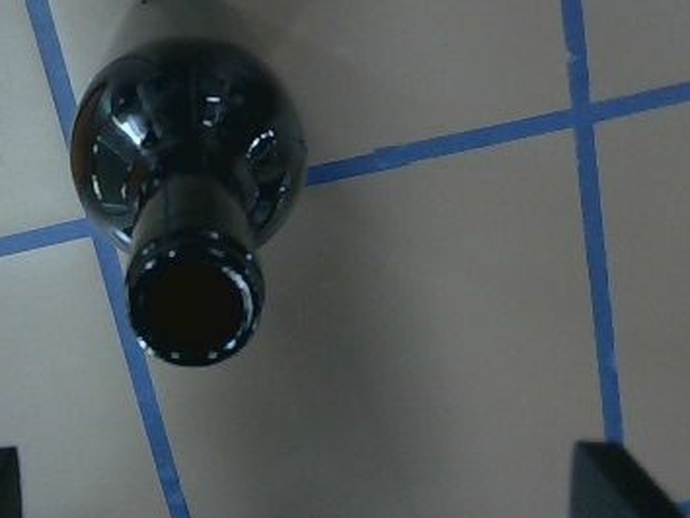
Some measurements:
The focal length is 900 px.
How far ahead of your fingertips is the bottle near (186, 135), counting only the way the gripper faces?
9.7 centimeters
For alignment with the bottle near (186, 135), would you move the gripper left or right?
left
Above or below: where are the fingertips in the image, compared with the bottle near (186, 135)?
below
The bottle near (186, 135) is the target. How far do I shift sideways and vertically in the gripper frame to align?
2.3 centimeters left; 4.9 centimeters up
